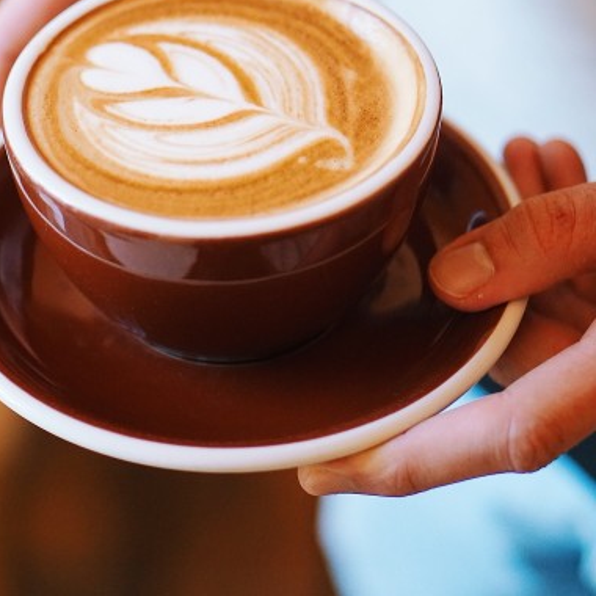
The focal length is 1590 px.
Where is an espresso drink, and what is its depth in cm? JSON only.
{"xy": [221, 99], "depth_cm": 37.9}
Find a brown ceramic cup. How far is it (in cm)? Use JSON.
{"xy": [232, 251], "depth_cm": 33.8}
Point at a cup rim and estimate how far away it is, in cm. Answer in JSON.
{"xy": [234, 223], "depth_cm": 33.8}
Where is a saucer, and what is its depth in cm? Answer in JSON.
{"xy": [198, 397], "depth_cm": 36.7}
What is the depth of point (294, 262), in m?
0.34
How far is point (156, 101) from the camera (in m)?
0.38
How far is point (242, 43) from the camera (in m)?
0.40
